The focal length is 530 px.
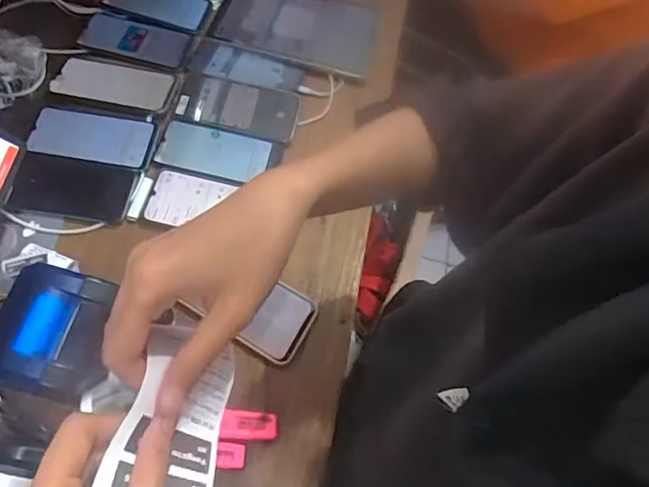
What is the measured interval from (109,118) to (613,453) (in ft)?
2.126

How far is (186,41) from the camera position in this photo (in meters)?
0.749

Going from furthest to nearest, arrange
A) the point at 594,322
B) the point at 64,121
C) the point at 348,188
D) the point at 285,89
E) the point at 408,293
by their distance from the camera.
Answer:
the point at 285,89, the point at 64,121, the point at 408,293, the point at 348,188, the point at 594,322

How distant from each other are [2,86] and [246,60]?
33.2 cm

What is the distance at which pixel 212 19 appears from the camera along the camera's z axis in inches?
29.91

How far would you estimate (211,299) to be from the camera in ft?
0.886

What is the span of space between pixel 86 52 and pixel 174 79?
146mm

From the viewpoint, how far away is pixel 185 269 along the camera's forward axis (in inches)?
10.20

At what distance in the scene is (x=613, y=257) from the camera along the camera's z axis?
0.771 feet

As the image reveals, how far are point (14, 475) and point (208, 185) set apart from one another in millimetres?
351

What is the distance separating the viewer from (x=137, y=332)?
0.839ft

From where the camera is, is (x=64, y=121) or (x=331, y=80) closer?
(x=64, y=121)

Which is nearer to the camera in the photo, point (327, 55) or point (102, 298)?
point (102, 298)

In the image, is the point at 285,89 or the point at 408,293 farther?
the point at 285,89

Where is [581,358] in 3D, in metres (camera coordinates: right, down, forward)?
(0.097, 0.042, 0.224)

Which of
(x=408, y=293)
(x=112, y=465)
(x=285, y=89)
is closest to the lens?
(x=112, y=465)

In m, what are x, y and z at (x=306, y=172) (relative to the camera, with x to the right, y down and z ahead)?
(-0.012, -0.043, 0.308)

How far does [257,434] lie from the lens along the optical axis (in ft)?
1.808

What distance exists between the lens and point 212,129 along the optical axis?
27.22 inches

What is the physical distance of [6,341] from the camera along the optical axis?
1.595ft

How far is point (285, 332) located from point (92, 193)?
0.969ft

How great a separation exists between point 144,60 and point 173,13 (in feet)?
0.317

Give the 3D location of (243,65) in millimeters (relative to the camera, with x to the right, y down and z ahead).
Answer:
(-120, -259, 732)
